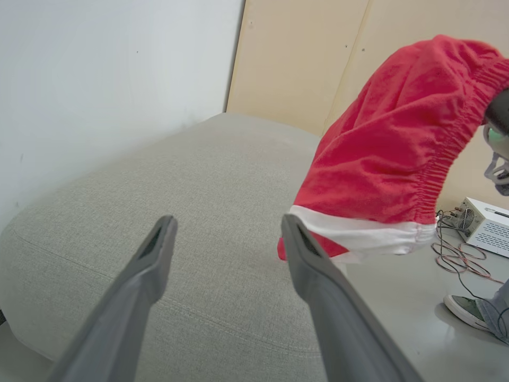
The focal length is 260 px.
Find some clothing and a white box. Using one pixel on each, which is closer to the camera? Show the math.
Clothing: pixel (395, 141), depth ≈ 16.1 cm
White box: pixel (503, 235), depth ≈ 111.3 cm
Comparison: 16.1 < 111.3
Closer to the camera: clothing
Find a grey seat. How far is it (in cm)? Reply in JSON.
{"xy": [218, 176], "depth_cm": 53.7}
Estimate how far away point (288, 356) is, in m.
0.30
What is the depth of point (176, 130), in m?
1.08
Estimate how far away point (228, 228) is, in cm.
41.0
